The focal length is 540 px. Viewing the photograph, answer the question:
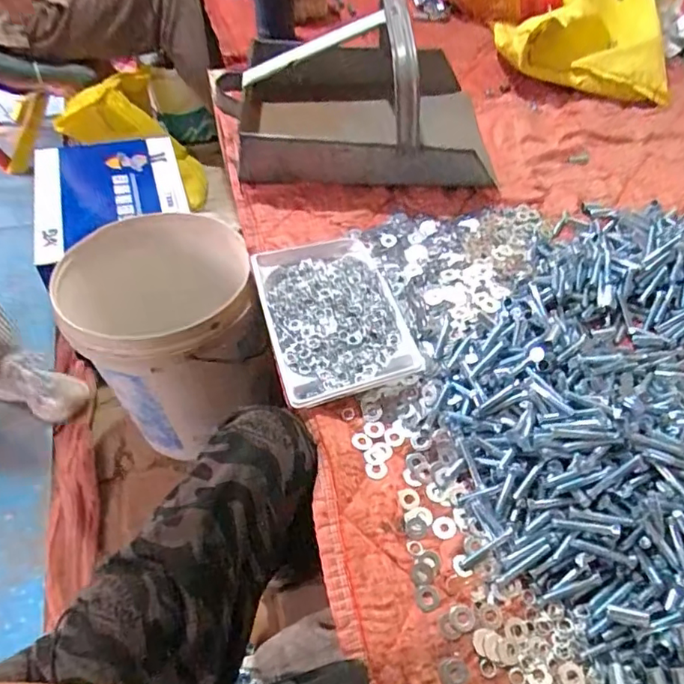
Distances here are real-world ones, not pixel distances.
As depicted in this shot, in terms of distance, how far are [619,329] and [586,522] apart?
284mm

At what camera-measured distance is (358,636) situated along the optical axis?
442 millimetres

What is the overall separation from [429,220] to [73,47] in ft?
2.968

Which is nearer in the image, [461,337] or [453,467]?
[453,467]

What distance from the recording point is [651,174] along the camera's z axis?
85.5 cm

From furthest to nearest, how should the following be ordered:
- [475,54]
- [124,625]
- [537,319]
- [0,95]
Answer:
[0,95]
[475,54]
[537,319]
[124,625]

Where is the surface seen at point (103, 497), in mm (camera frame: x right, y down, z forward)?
(-425, 280, 987)

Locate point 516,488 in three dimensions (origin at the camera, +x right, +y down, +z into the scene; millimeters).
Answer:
(168, 141, 503)

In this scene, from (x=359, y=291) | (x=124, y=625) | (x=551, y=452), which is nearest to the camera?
(x=124, y=625)

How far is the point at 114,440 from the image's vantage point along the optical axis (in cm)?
105.5

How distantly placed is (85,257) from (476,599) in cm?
77.2

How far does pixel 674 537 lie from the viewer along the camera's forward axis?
438 millimetres

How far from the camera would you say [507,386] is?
0.547 m

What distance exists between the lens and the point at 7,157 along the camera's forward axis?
4.815ft

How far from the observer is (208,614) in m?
0.458

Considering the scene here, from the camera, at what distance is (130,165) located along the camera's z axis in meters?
1.122

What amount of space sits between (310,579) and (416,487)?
0.453 metres

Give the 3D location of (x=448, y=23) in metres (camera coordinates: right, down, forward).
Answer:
(0.216, -0.634, 1.126)

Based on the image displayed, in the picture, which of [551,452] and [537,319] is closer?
[551,452]

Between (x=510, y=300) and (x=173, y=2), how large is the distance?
952mm

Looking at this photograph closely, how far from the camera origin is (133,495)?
982 millimetres

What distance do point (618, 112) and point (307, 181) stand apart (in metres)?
0.580
